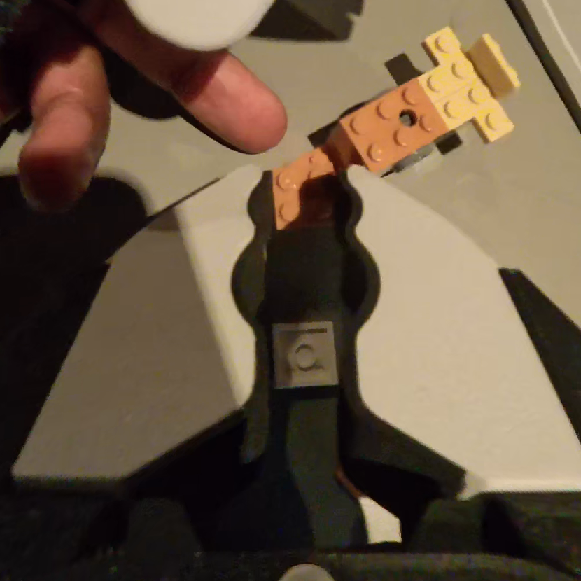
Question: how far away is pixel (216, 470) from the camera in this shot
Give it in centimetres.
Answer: 7.4 centimetres

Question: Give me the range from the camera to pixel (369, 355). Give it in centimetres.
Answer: 8.0 centimetres

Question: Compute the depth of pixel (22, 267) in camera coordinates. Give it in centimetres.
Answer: 14.4 centimetres

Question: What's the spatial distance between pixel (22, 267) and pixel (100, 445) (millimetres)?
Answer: 89 millimetres

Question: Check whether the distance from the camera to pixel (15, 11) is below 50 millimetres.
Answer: no

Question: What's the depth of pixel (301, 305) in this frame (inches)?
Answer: 6.0 inches

